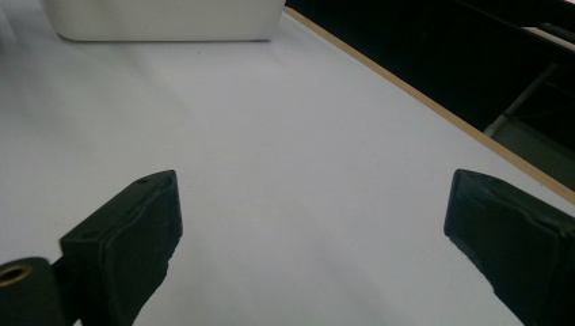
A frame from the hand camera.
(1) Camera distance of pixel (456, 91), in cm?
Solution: 161.5 cm
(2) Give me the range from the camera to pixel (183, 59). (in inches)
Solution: 12.6 in
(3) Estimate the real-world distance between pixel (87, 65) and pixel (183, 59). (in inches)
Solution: 3.6 in
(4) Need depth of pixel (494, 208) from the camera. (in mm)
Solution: 74 mm
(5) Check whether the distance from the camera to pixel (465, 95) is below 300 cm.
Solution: yep
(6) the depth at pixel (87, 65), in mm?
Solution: 262 mm
